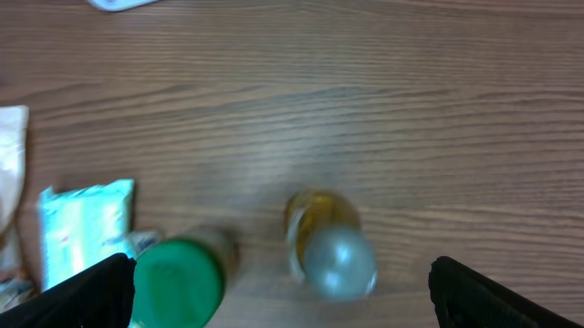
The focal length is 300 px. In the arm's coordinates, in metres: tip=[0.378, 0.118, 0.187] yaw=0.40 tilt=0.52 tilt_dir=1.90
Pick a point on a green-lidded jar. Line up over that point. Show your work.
Green-lidded jar: pixel (185, 268)
Spot straight below the gripper: (284, 238)
Offset right in the picture ≈ -0.066 m
Offset up in the picture ≈ -0.028 m
Picture right, in the arm's axes = (cos(yaw), sin(yaw)) = (cos(0.40), sin(0.40)) = (0.921, 0.389)
Picture up, in the arm's axes = (-sin(yaw), cos(yaw)) = (-0.389, 0.921)
Move = offset right * picture right + offset up * picture up = -0.066 * (0.921, 0.389) + (-0.028) * (-0.389, 0.921) = (-0.050, -0.051) m
Target = tip + move = (0.378, 0.118) + (-0.050, -0.051) = (0.328, 0.067) m
Distance to move = sqrt((-0.050)^2 + (-0.051)^2) = 0.071 m
Lined up already (within 0.02 m)? 0.071 >= 0.02, so no
